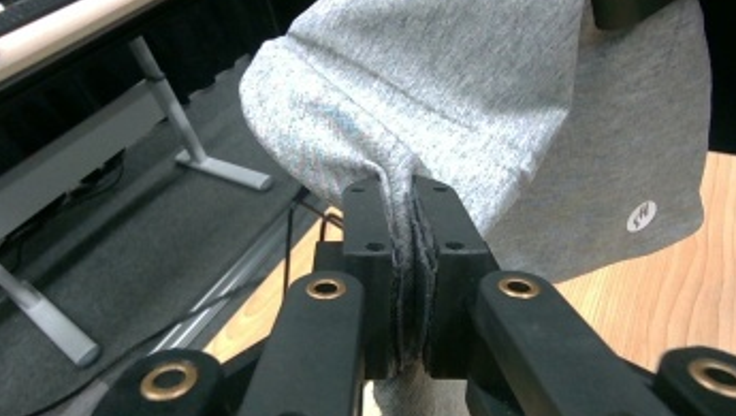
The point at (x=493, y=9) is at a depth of 0.5 feet.
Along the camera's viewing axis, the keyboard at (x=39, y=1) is 3.7 feet out.
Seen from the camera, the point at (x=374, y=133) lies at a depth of 0.5 feet.
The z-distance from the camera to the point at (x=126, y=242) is 5.3 feet.
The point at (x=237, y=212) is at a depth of 5.3 feet.
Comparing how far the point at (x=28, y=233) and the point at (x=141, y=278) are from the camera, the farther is the point at (x=28, y=233).
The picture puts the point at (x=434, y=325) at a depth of 0.3 feet.
